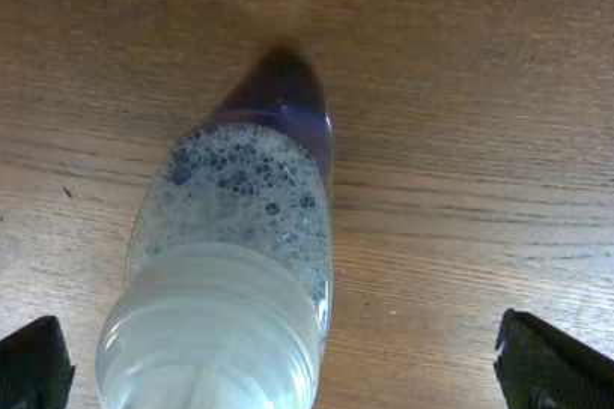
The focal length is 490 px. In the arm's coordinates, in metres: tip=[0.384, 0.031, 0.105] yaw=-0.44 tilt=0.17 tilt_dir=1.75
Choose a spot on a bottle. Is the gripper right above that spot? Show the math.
Bottle: pixel (218, 319)
Going straight down, the gripper lands at: (284, 340)
Offset right in the image ≈ -0.010 m
Offset up in the image ≈ 0.012 m
Image right, in the arm's axes = (cos(yaw), sin(yaw)) = (cos(-0.44), sin(-0.44)) = (0.905, -0.426)
Image up, in the arm's axes = (-sin(yaw), cos(yaw)) = (0.426, 0.905)
Move = offset right × image right + offset up × image up = -0.010 × (0.905, -0.426) + 0.012 × (0.426, 0.905) = (-0.004, 0.015) m
New position = tip + move = (0.384, 0.031) + (-0.004, 0.015) = (0.380, 0.046) m
Length of the move = √((-0.004)² + 0.015²) = 0.016 m
Lined up (within 0.02 m)? 0.016 < 0.02, so yes
